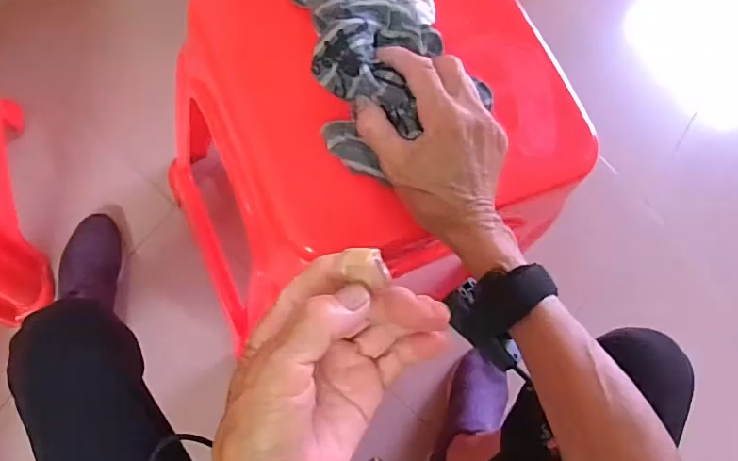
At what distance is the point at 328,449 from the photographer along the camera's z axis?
0.247 m

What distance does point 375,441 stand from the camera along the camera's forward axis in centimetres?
79.7

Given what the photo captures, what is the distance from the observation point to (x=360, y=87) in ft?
1.235

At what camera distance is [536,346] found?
0.342 m

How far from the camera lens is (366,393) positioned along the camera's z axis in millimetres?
271

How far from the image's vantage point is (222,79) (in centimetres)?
42.3

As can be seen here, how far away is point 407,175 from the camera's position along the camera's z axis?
37.2 cm

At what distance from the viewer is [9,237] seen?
652 millimetres

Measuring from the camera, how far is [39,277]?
707 millimetres
